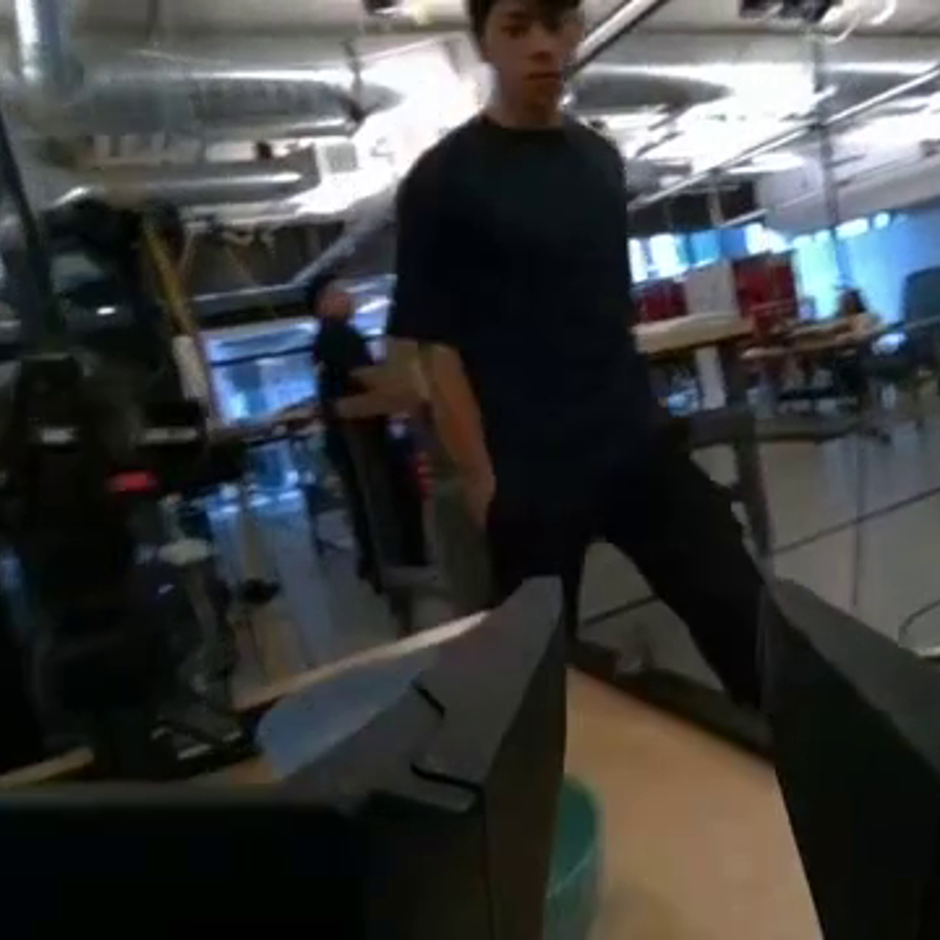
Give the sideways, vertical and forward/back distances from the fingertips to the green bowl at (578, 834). left by 0.8 cm, down by 25.1 cm and forward by 22.5 cm
